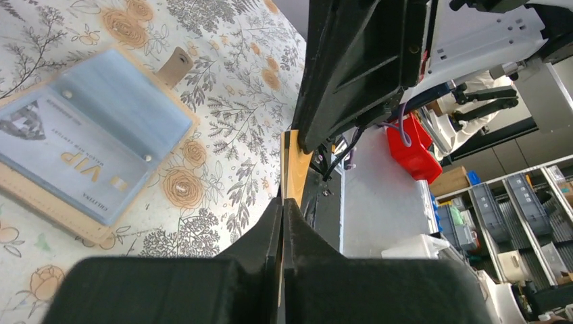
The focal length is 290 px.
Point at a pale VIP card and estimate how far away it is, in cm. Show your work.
Pixel: (58, 148)
Edge pixels: (44, 188), (88, 119)
Span in the image = sqrt((88 - 44)**2 + (188 - 119)**2) = 82 px
Physical span ~ 6.1 cm
Distance from the camera = focal length * physical span / span in the image = 290 * 6.1 / 82 = 21.6 cm
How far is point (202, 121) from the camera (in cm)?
31.5
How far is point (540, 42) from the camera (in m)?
0.37
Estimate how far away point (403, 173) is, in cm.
78.6
